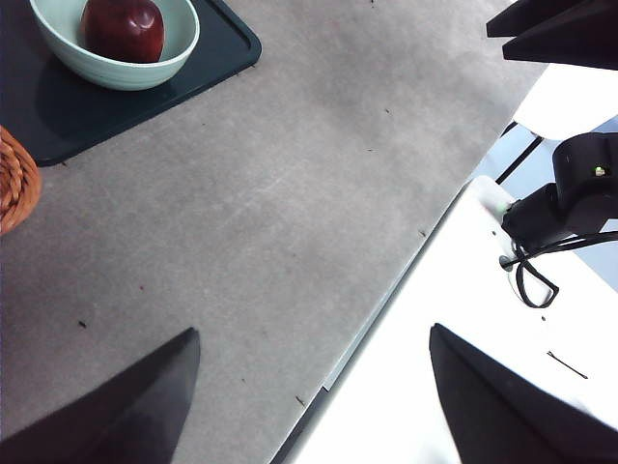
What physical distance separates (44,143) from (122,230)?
85 mm

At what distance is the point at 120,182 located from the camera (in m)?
0.340

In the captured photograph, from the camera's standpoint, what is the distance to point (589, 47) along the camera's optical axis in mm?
258

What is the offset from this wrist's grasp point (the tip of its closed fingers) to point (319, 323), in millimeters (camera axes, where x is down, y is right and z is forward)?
(46, 1, 240)

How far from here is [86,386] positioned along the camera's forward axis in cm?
27.3

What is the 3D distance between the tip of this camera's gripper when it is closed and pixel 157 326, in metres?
0.217

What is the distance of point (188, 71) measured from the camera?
1.354 feet

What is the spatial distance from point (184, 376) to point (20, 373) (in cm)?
21.4

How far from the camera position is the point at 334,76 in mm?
511

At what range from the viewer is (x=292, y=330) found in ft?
1.148

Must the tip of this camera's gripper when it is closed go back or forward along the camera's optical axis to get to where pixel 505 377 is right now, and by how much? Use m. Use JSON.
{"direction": "back", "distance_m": 0.033}

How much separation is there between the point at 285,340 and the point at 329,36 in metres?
0.382

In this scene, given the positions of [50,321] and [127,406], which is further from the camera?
[50,321]

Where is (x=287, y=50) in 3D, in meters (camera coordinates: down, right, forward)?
(-0.204, -0.033, 0.494)

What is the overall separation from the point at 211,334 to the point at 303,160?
19.4 centimetres

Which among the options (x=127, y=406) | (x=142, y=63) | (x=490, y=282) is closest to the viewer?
(x=127, y=406)

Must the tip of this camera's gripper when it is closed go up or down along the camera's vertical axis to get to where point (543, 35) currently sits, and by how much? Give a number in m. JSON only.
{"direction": "up", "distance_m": 0.150}

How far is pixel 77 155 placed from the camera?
33.4cm

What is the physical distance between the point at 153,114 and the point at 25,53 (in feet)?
0.343

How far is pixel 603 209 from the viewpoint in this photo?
413 mm

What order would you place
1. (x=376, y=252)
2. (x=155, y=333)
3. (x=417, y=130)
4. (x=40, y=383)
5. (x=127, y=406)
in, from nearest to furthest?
(x=127, y=406), (x=40, y=383), (x=155, y=333), (x=376, y=252), (x=417, y=130)

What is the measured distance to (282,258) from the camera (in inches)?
14.72

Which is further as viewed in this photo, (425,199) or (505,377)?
(425,199)

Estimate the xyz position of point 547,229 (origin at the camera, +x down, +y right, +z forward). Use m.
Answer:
(-0.003, 0.248, 0.474)

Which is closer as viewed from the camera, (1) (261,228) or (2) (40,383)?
(2) (40,383)

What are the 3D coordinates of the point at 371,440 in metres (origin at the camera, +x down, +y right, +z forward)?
(0.160, 0.042, 0.339)

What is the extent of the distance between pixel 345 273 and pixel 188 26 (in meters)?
0.250
